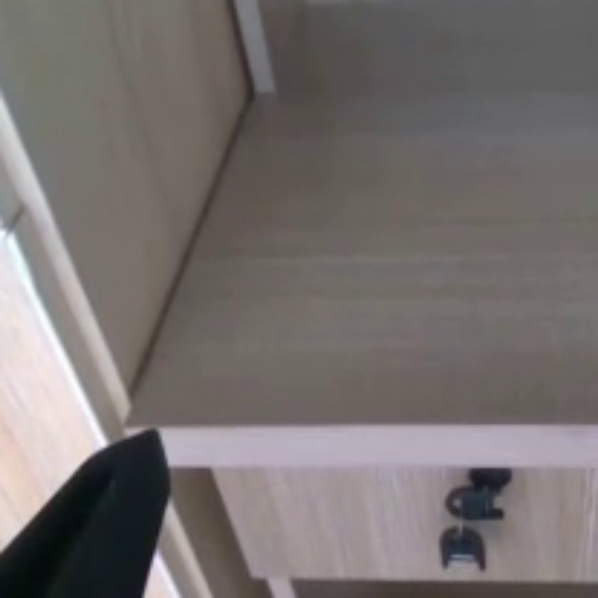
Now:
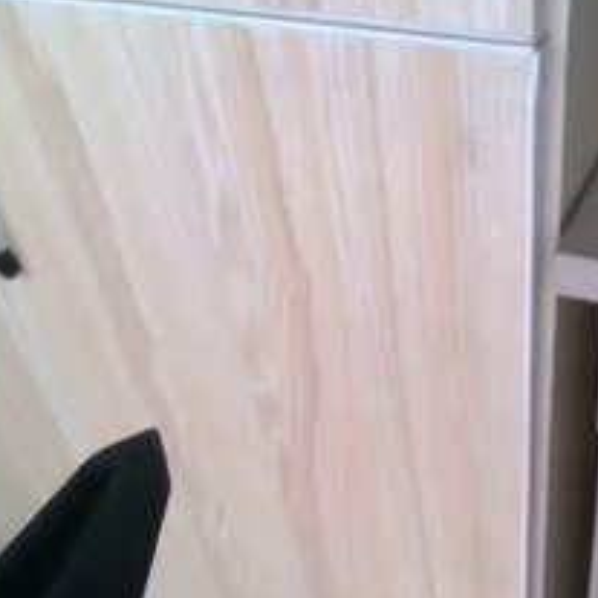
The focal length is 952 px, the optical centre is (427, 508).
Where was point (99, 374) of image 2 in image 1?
out of view
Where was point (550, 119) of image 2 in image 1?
[66, 292]
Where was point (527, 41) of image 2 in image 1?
out of view
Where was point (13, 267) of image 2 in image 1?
out of view
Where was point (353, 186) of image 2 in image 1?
out of view
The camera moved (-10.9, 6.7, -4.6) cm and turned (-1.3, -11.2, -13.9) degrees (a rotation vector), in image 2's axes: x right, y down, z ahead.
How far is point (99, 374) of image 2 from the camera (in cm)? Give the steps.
Match in image 1: out of view, so can't triangulate
Depth by eye: about 74.6 cm
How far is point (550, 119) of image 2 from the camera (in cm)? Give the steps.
Match in image 1: (66, 292)
Lens distortion: small
Without the rotation = (66, 292) rotated by (1.3, 11.2, 13.9) degrees = (324, 225)
Disparity in x = 324 - 550 = -226 px
Pixels from centre = 324 - 427 = -103 px
Depth = (focal length * move right - pixels from centre * move ahead) / disparity = (952 * (-10.9) - (-103) * (-4.6)) / (-226) = (-10376.8 - 473.8) / (-226) = -10850.6 / (-226) = 48.0 cm
